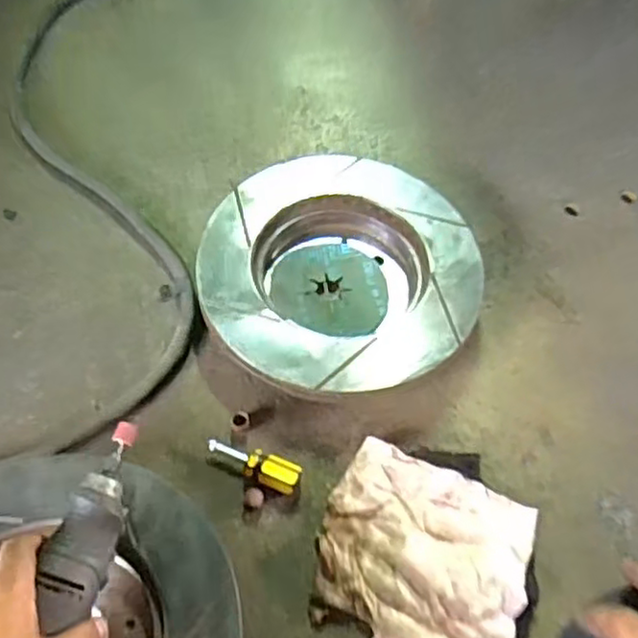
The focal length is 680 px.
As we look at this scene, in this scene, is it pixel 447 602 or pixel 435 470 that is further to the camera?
pixel 435 470

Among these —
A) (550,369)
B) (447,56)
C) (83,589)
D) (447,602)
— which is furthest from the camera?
(447,56)

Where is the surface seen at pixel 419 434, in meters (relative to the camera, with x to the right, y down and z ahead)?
(0.086, 0.099, 0.579)

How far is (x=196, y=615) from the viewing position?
0.45m

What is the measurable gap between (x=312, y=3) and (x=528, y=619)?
758mm

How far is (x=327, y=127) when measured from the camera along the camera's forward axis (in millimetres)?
770

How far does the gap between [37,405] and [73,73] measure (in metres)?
0.42

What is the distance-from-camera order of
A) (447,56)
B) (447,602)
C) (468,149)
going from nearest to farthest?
(447,602) → (468,149) → (447,56)

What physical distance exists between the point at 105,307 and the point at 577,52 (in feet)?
2.16

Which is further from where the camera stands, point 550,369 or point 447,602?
point 550,369

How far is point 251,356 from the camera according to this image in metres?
0.56

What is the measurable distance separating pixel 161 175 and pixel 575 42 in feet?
1.81

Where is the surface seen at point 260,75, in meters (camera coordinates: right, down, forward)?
(-0.070, -0.291, 0.818)

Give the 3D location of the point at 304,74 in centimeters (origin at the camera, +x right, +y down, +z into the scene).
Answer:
(-1.7, -29.2, 81.7)

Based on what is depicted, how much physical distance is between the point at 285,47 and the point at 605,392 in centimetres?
55.6

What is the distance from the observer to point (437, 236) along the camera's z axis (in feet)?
2.08

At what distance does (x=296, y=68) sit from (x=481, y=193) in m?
0.28

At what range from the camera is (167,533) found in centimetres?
48.1

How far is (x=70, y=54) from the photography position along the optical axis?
80.2cm

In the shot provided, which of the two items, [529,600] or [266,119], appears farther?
[266,119]

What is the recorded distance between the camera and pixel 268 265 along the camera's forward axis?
640mm

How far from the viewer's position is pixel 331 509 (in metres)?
0.53

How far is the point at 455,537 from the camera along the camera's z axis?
1.712 feet
